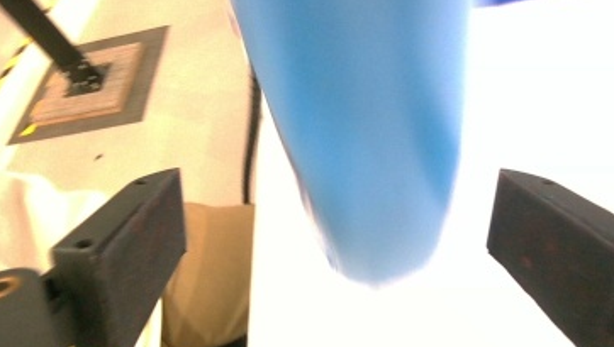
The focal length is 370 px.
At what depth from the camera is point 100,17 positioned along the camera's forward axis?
1782mm

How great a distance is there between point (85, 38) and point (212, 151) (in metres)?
1.092

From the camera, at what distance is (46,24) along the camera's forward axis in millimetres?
1177

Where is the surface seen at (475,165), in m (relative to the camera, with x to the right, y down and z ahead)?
(0.120, -0.006, 0.264)

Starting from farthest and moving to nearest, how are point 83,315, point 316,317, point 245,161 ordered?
point 245,161, point 316,317, point 83,315

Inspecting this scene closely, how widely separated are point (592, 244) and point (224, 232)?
1.341 ft

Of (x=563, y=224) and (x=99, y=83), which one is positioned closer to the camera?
(x=563, y=224)

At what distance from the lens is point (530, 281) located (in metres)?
0.090

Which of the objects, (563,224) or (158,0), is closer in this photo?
(563,224)

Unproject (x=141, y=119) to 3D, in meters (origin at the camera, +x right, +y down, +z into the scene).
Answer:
(-0.584, -0.192, 1.286)

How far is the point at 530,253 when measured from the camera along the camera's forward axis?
8.9 centimetres

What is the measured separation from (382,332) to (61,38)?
1.464 m

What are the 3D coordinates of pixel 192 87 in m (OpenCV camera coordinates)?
(-0.420, -0.317, 1.338)

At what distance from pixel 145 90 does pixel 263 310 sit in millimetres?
1345

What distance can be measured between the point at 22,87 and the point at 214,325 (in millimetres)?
1606

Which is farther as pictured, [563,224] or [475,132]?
[475,132]

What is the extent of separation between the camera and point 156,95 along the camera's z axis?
53.05 inches

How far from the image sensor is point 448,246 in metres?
0.236

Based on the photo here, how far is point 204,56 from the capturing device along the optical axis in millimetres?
1432

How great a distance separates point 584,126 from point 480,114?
69mm

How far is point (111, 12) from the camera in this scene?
1.789 metres

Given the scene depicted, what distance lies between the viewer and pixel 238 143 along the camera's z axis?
1.150m

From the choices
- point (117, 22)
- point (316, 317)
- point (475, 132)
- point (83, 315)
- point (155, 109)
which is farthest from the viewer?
point (117, 22)
